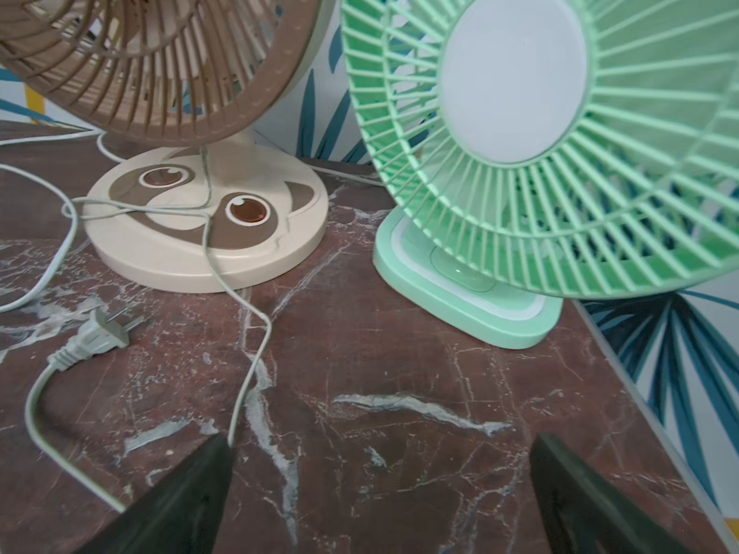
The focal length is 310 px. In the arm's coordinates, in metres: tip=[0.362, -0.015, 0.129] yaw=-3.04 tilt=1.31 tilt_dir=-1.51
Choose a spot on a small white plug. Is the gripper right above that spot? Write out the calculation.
Small white plug: pixel (103, 335)
Where the gripper would land: (348, 536)
Offset right in the image ≈ -0.171 m
Offset up in the image ≈ 0.088 m
Image right, in the arm's axes = (cos(yaw), sin(yaw)) = (cos(-3.04), sin(-3.04)) = (-0.995, -0.101)
Image up, in the arm's axes = (-sin(yaw), cos(yaw)) = (0.101, -0.995)
Move = offset right * image right + offset up * image up = -0.171 * (-0.995, -0.101) + 0.088 * (0.101, -0.995) = (0.179, -0.070) m
Target = tip + move = (0.362, -0.015) + (0.179, -0.070) = (0.541, -0.085) m
Length of the move = sqrt(0.179^2 + (-0.070)^2) = 0.192 m
Lined up (within 0.02 m)? 0.192 >= 0.02, so no
